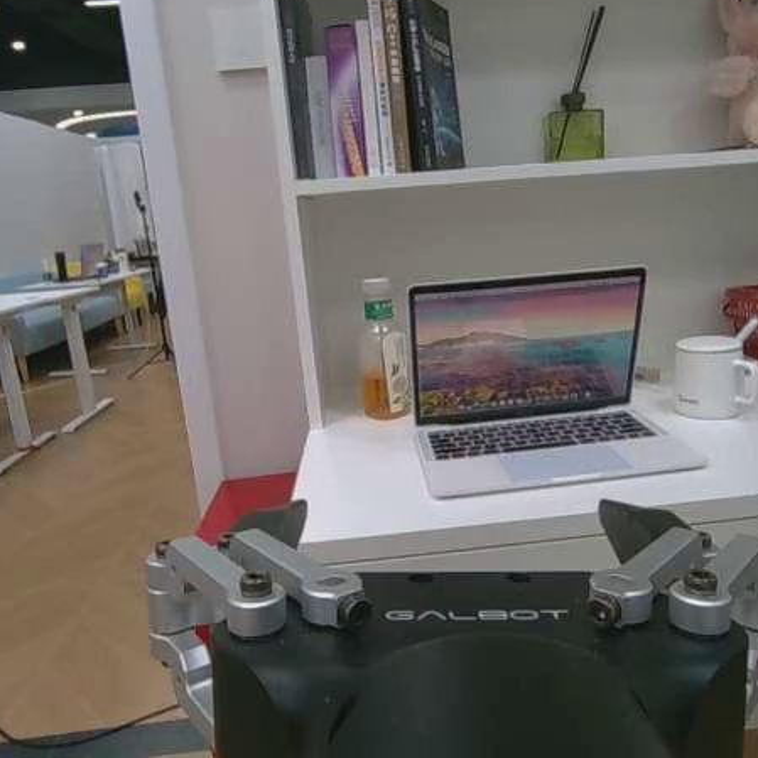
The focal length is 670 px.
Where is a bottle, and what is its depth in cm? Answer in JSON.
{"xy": [382, 348], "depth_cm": 93.8}
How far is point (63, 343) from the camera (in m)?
5.372
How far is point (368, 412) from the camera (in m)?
0.979
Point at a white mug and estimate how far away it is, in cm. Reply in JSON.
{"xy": [716, 387], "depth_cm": 85.3}
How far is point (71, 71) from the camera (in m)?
5.005
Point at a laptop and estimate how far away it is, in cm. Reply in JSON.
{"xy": [522, 362], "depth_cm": 85.9}
